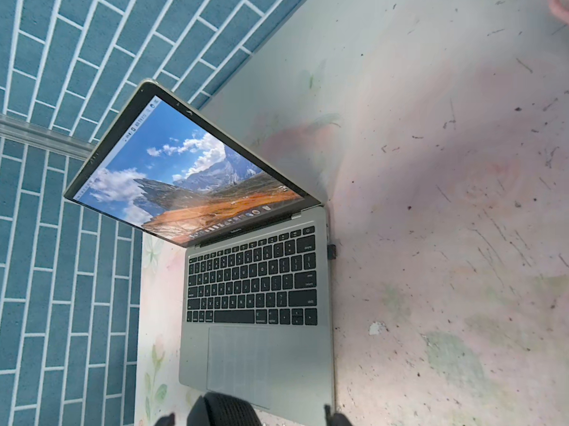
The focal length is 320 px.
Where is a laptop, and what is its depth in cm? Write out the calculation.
Pixel: (168, 175)
Endpoints: (82, 168), (332, 352)
Size in pixels = √((332 − 82)² + (352 − 168)²) = 310 px
True size ≈ 33.4 cm
Distance = focal length × true size / size in pixels = 320 × 33.4 / 310 = 34.5 cm
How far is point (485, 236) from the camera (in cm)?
23.8
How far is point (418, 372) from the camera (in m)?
0.260
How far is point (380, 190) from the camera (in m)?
0.308
